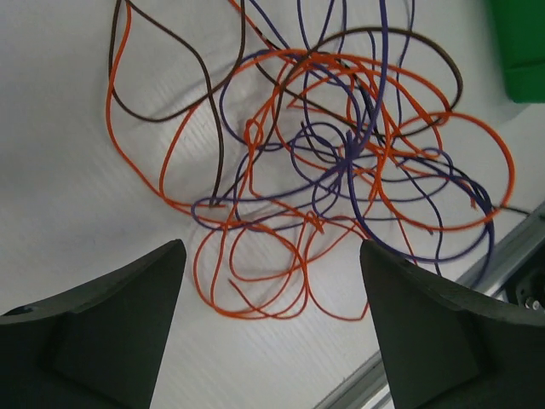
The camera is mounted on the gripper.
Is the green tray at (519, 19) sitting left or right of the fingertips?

Right for the green tray.

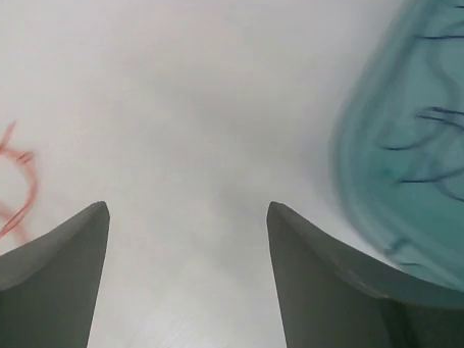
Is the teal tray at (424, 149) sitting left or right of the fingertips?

Right for the teal tray.

